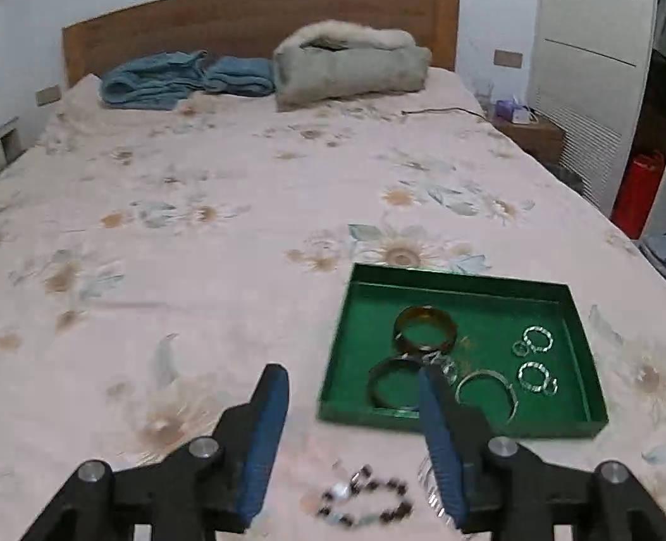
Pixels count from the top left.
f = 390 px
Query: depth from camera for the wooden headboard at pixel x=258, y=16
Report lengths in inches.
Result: 54.9 inches
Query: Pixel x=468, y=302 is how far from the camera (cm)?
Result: 49.2 centimetres
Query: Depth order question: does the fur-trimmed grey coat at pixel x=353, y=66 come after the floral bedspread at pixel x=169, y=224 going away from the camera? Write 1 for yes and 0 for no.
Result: 1
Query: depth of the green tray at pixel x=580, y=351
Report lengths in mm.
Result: 392 millimetres
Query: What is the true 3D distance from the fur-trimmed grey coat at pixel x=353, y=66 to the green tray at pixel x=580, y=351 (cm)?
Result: 111.6 centimetres
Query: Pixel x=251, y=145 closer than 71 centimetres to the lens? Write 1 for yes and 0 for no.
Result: 0
